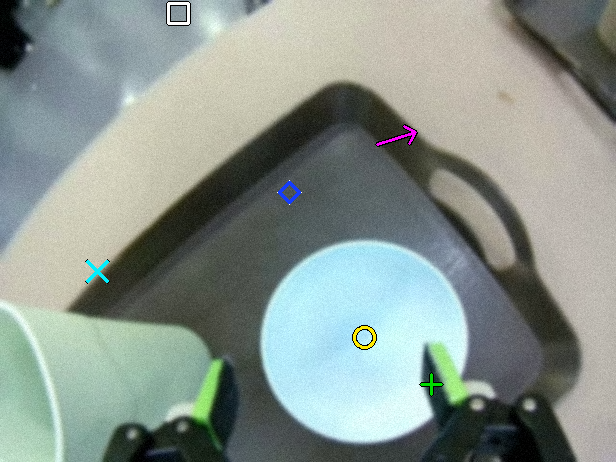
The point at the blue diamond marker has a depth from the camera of 261 mm.
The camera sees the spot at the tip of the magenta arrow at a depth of 229 mm.
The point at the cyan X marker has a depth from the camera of 283 mm.
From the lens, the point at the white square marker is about 1546 mm away.
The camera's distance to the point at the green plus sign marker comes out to 114 mm.
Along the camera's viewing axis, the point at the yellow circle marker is 183 mm out.
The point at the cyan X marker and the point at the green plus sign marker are 294 mm apart.
